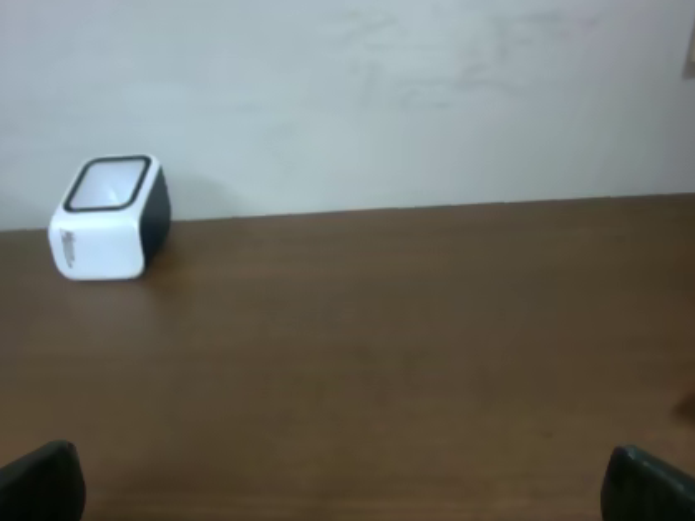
<question>Let me know the depth of the scanner seen at (111, 221). Tell me briefly.</question>
<answer>Roughly 19.4 inches from the viewpoint.</answer>
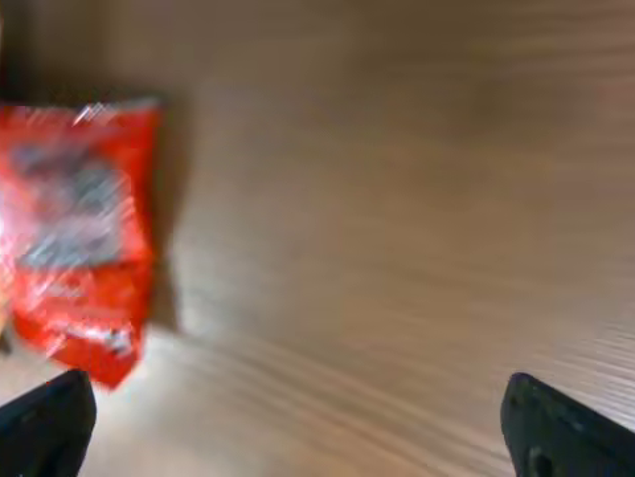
<question>Let me know the depth of the spot at pixel (328, 374). Tell me briefly.</question>
<answer>Roughly 8.4 inches from the viewpoint.</answer>
